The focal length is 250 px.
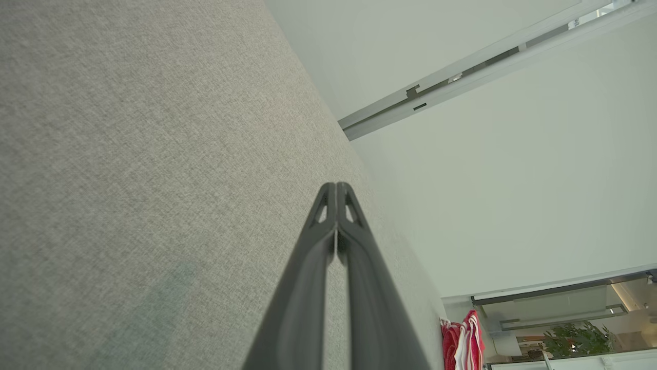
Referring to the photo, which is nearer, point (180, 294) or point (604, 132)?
point (180, 294)

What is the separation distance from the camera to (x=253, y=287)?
17.3 cm

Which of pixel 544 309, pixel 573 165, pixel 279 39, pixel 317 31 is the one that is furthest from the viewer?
pixel 544 309

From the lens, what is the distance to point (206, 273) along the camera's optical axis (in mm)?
149

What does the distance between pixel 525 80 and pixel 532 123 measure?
12.6cm

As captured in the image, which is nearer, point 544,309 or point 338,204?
point 338,204

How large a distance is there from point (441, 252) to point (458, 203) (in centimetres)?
26.7

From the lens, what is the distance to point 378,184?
859 millimetres

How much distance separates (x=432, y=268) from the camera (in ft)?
3.554

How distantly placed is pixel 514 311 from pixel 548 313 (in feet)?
1.472

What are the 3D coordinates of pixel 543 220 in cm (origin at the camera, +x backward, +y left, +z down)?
(-84.7, -73.8, 15.7)

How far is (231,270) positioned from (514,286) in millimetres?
1311

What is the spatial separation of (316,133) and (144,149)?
0.212 m

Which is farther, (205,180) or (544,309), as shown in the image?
(544,309)

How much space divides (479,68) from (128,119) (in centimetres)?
71.2

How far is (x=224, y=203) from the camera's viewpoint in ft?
0.567

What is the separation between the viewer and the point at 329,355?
8.29 inches

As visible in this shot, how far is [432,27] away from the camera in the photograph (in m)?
0.564

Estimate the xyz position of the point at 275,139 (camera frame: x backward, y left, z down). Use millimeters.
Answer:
(-243, 54, -36)

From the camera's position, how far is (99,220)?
11.4cm

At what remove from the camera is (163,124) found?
0.154 metres

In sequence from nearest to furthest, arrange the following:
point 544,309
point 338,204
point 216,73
point 338,204
point 216,73
point 544,309

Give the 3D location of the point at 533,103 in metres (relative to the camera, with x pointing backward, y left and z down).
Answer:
(-0.628, -0.521, -0.187)
